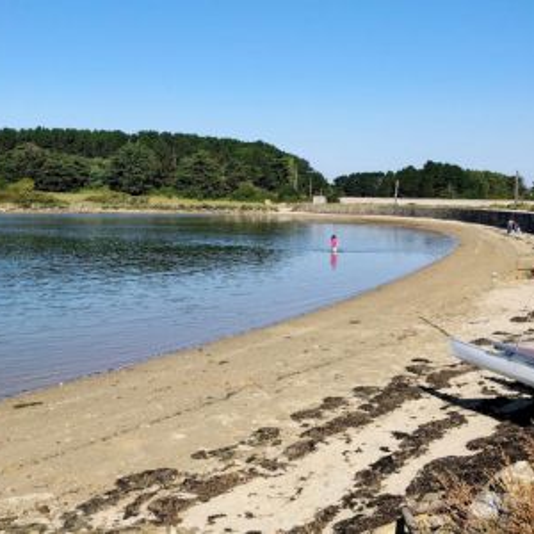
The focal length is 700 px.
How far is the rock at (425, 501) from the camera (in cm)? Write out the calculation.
Endpoints: (410, 509), (443, 495)
Real span ~ 39.6 cm
Span in the image = sqrt((443 - 410)**2 + (509 - 495)**2) = 36 px
Distance from the camera = focal length * real span / span in the image = 700 * 39.6 / 36 = 770.0 cm
